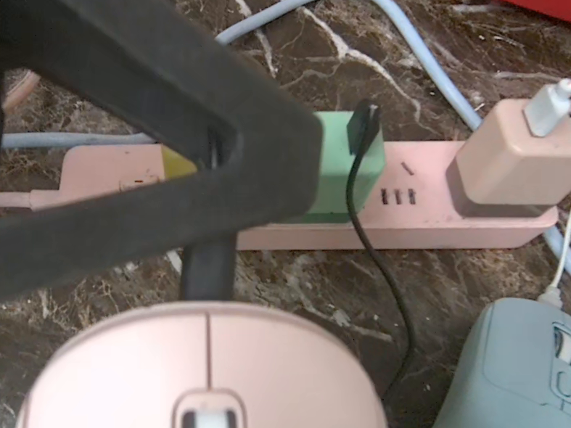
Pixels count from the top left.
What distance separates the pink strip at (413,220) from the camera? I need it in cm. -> 23.4
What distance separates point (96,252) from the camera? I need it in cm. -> 6.4
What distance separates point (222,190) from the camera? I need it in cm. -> 7.6
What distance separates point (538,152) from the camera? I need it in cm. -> 20.0
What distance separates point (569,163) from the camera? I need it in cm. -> 20.6
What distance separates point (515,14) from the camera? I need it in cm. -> 34.4
